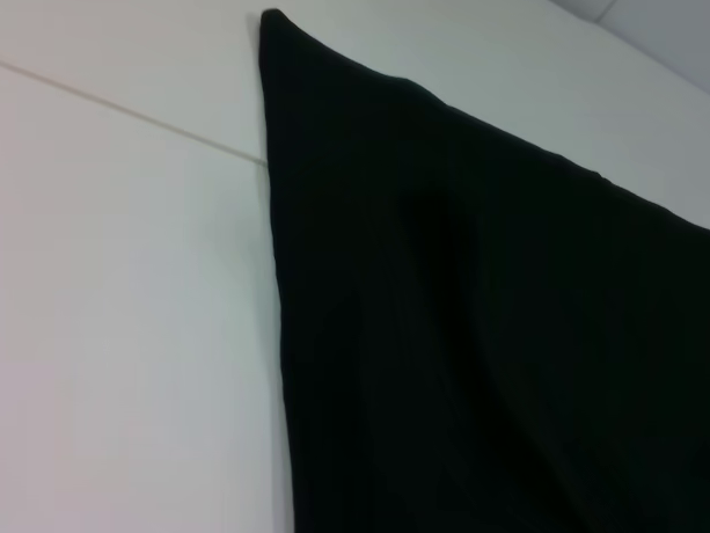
Query: How far does the spot at pixel (473, 110) lie from the point of view of this shot?
Result: 52.5 centimetres
Query: Check which of the spot at pixel (582, 107) and the spot at pixel (387, 270) is farther from the camera.
Result: the spot at pixel (582, 107)
Query: What's the distance to the spot at pixel (387, 264) from the camera position?
Result: 32.2 centimetres
Query: Based on this photo, what's the distance between the spot at pixel (228, 321) and the spot at pixel (403, 221)?
Result: 12.5 centimetres
Query: The spot at pixel (473, 110) is how far from the spot at pixel (302, 476)?
Result: 36.8 centimetres
Query: Estimate the camera's range to the spot at pixel (302, 476).
Result: 22.1 centimetres
